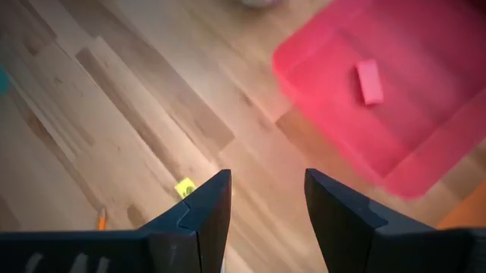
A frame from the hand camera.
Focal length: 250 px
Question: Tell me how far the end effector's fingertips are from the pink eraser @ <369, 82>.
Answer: Approx. 9.4 inches.

